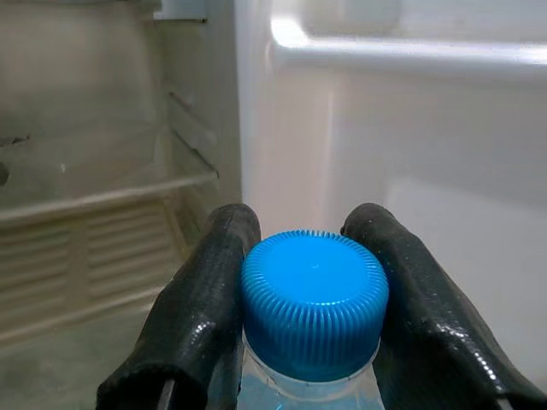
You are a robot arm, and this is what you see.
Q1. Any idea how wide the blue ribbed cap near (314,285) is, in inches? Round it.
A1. ~1 in

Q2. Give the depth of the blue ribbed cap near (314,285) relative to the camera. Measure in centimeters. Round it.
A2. ~7 cm

